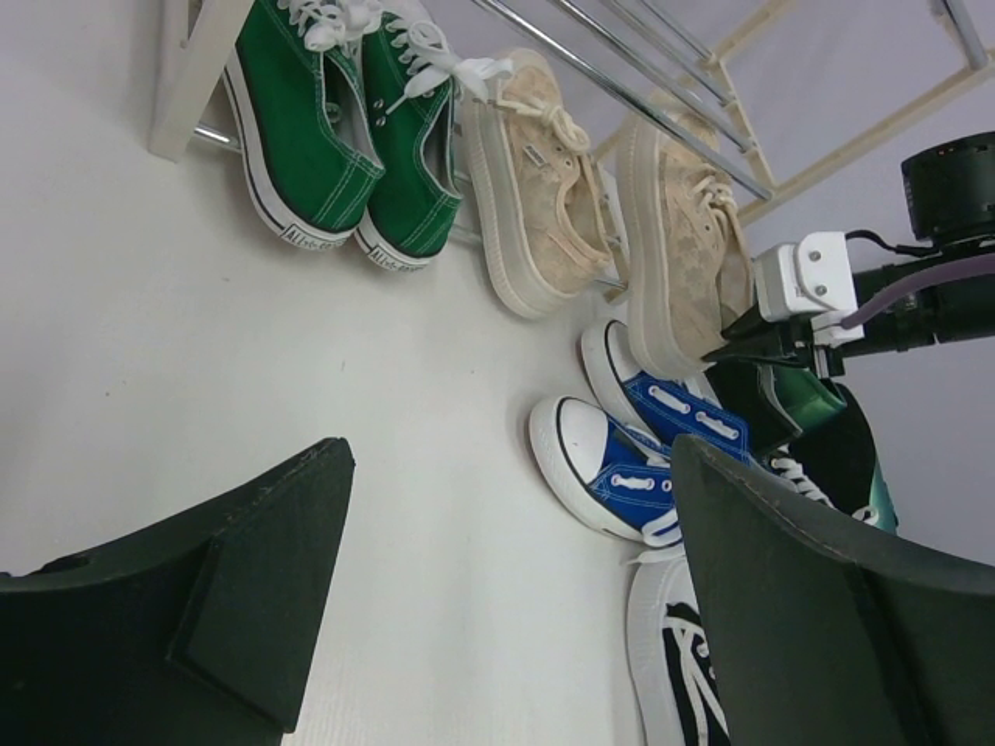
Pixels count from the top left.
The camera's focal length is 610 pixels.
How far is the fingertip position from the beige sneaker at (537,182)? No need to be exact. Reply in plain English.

Distance from the claw tips to the beige sneaker at (537,182) is estimated at 363 millimetres.

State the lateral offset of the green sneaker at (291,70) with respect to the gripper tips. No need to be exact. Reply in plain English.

The left-right offset of the green sneaker at (291,70) with respect to the end effector is 130 millimetres left.

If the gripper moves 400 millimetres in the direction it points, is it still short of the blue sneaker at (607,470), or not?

no

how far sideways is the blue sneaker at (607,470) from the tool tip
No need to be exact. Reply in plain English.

Centering the tool tip on the blue sneaker at (607,470) calls for a sideways translation of 75 millimetres right.

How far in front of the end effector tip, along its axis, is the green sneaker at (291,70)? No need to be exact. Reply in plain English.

The axial distance from the jaws to the green sneaker at (291,70) is 282 millimetres.

